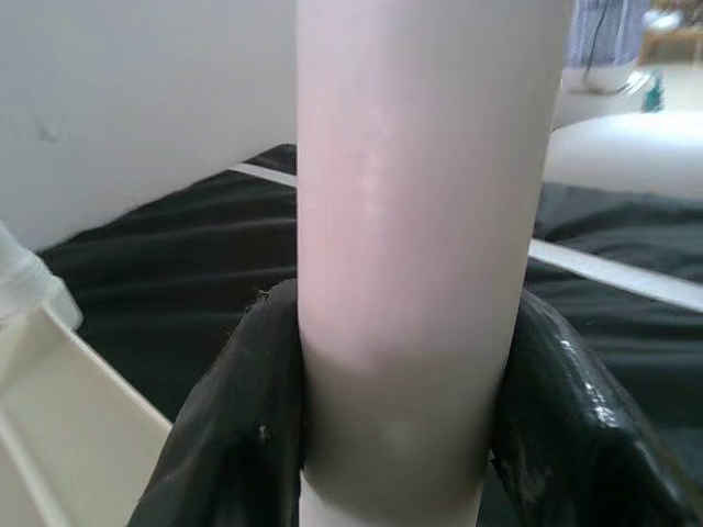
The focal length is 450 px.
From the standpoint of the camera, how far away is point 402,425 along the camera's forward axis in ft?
0.214

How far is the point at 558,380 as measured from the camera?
2.36 inches

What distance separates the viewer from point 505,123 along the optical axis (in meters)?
0.057

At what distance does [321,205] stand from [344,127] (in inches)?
0.44

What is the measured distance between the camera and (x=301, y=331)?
0.070 meters

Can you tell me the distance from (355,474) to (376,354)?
2.3 centimetres

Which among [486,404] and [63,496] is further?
[63,496]

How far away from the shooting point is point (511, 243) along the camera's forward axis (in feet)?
0.201

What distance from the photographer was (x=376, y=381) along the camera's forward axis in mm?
63

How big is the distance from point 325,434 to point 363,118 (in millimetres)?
49

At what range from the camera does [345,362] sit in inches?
2.53

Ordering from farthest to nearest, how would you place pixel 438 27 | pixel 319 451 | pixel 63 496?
pixel 63 496 > pixel 319 451 > pixel 438 27

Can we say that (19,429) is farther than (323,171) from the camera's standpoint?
Yes

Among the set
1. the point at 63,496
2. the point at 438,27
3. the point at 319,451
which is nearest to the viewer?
the point at 438,27

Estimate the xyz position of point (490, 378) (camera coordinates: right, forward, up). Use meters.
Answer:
(0.021, 0.066, -0.018)

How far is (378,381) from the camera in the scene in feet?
0.207

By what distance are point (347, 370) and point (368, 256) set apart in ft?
0.058

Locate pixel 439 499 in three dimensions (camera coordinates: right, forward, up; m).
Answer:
(0.015, 0.072, -0.039)

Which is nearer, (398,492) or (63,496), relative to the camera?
(398,492)

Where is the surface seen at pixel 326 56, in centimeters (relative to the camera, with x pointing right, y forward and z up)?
(-0.3, 5.8, 2.7)

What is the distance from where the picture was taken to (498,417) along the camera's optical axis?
0.071m

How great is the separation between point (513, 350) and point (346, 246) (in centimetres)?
3.1
